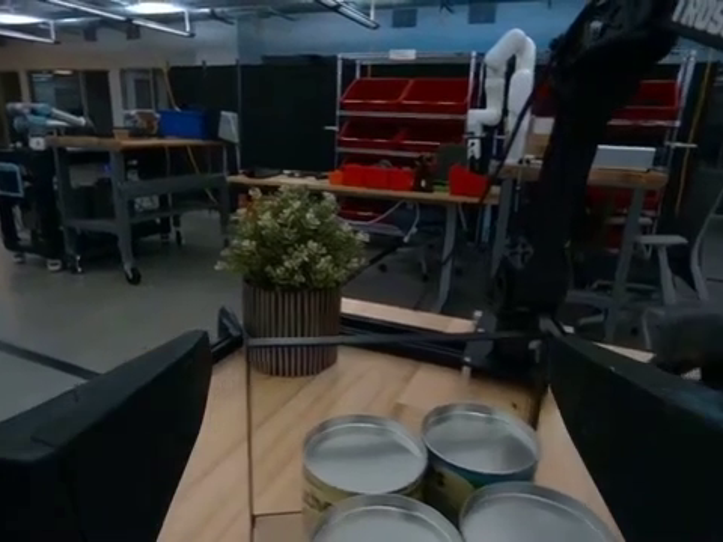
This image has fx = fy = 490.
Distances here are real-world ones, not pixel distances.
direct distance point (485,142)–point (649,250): 1.0 m
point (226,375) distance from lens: 0.6 m
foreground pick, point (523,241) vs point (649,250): point (523,241)
